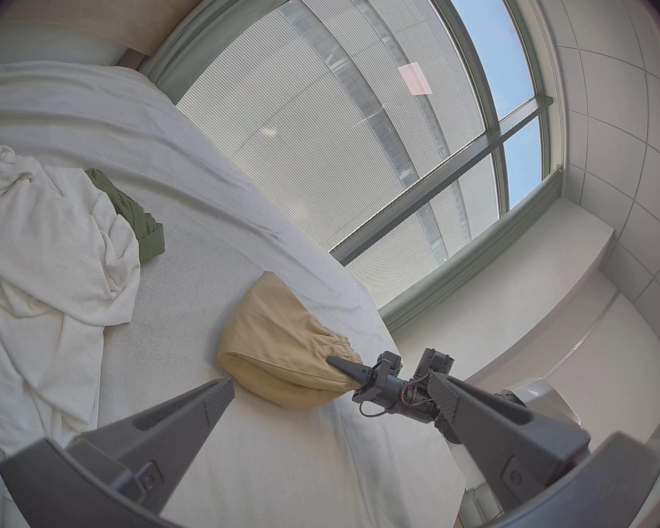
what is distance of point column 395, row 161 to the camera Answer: 4.2 feet, roughly.
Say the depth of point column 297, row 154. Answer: I'd estimate 3.6 feet.
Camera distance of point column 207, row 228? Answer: Around 1.3 feet.
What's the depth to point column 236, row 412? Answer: Depth: 0.7 feet.
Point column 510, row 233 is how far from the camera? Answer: Close to 5.4 feet.
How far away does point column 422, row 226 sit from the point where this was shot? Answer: Its depth is about 5.0 feet.
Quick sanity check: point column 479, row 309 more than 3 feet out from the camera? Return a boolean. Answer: true
